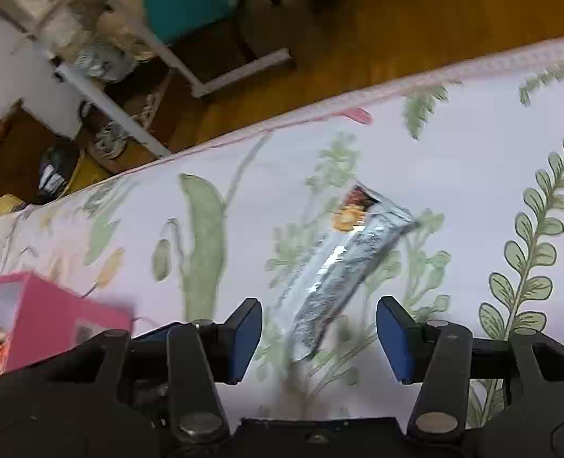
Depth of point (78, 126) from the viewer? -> 175.9 cm
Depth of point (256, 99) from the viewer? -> 117.7 cm
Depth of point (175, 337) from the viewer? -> 9.1 cm
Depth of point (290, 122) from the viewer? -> 35.1 cm
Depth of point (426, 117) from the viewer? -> 25.7 cm
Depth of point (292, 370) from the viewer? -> 22.3 cm
